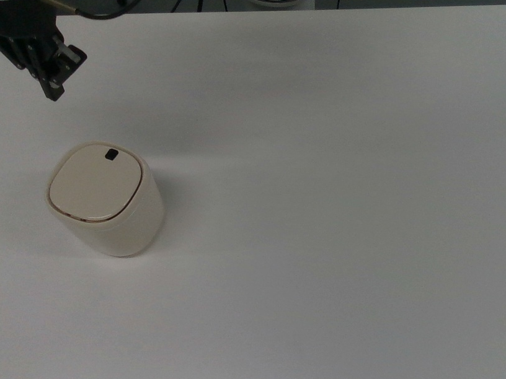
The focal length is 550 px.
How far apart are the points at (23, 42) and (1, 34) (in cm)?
4.3
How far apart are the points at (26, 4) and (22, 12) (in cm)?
1.1
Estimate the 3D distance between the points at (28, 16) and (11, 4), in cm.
1.9
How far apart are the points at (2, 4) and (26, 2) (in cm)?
2.3
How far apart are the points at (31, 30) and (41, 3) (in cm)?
3.1
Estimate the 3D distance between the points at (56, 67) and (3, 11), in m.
0.12
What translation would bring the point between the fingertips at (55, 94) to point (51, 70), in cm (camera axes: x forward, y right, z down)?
-4.5, 1.7, -2.0
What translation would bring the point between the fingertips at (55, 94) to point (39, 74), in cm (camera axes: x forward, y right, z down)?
-5.0, 0.5, -1.4
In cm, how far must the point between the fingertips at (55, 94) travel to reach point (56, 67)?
5.4
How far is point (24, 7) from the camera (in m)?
0.56
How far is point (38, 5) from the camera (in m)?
0.58
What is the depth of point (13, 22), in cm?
57.2
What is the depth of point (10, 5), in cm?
55.8
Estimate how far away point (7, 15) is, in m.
0.56
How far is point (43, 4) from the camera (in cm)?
58.3
